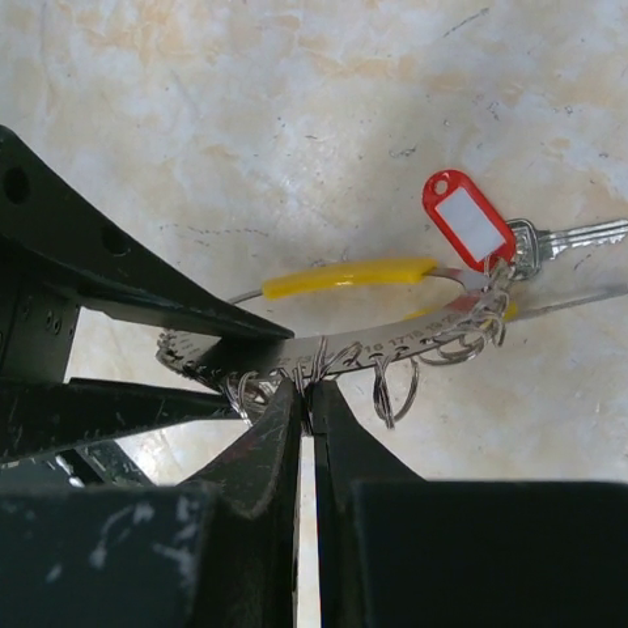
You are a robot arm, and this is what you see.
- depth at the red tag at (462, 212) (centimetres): 21.5
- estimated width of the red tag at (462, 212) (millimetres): 22
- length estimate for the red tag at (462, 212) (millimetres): 44
